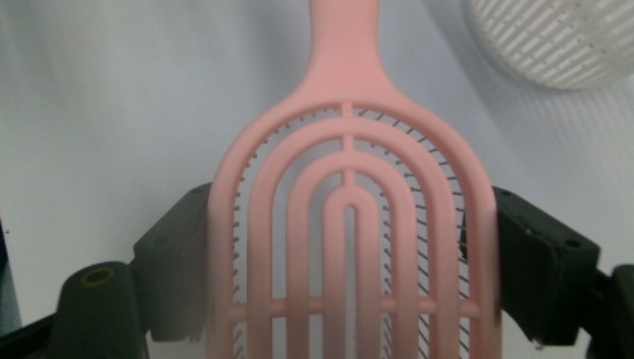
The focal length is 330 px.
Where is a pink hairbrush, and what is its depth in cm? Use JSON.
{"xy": [425, 296], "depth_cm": 7.0}
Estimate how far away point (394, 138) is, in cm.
7.5
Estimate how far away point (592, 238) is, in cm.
19.1
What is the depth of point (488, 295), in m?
0.070
